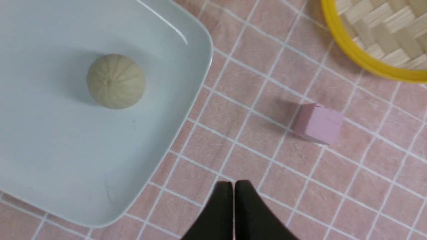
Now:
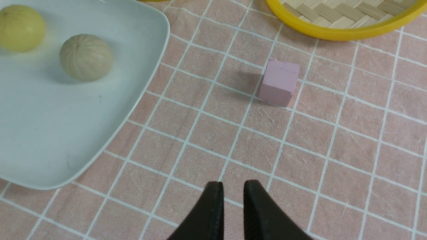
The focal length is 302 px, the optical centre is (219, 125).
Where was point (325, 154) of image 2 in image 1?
[343, 192]
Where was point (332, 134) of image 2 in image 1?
[353, 174]
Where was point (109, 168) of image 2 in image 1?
[146, 196]
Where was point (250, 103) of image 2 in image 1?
[284, 136]
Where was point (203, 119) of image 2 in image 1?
[237, 151]
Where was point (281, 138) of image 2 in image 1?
[307, 174]
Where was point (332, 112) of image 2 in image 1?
[359, 152]
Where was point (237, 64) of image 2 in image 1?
[277, 90]
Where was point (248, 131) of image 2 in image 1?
[278, 166]
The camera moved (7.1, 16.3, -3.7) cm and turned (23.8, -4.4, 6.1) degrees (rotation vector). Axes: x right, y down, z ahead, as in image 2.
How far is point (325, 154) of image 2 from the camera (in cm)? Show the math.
Same point in image 1: (343, 192)
Lens distortion: small
Without the rotation = (343, 192) rotated by (-23.8, 4.4, -6.1) degrees = (416, 333)
Disparity in y = 333 - 154 = 179 px
Pixels from centre = 333 - 125 = 208 px
Depth = (focal length * move down - pixels from centre * move ahead) / disparity = (302 * 16.3 - 208 * (-3.7)) / 179 = (4922.6 - (-769.6)) / 179 = 5692.2 / 179 = 31.8 cm
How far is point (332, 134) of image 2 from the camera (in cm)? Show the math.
Same point in image 1: (353, 174)
Lens distortion: small
Without the rotation = (353, 174) rotated by (-23.8, 4.4, -6.1) degrees = (421, 306)
Disparity in y = 306 - 134 = 172 px
Pixels from centre = 306 - 125 = 181 px
Depth = (focal length * move down - pixels from centre * move ahead) / disparity = (302 * 16.3 - 181 * (-3.7)) / 172 = (4922.6 - (-669.7)) / 172 = 5592.3 / 172 = 32.5 cm
